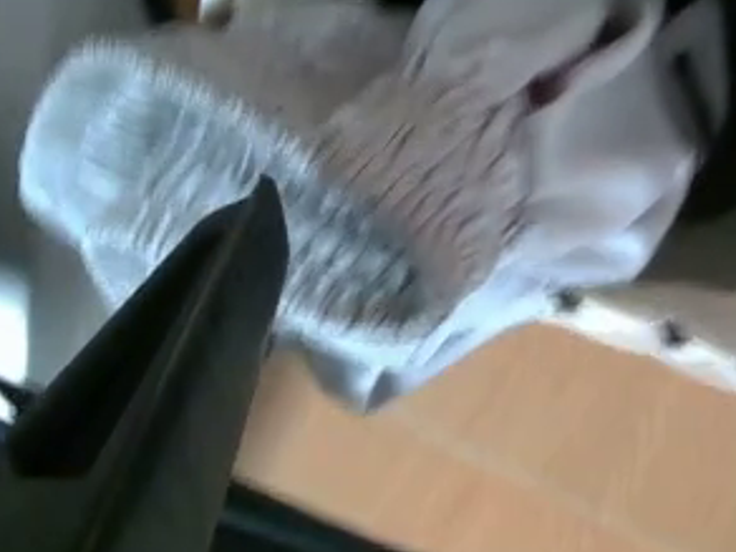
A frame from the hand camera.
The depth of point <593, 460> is 77.6 cm.
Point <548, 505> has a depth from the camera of 78.6 cm.
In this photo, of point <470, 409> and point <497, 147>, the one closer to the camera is point <497, 147>.
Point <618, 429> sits 77.4 cm from the camera.
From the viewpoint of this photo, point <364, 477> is 78.1 cm away.
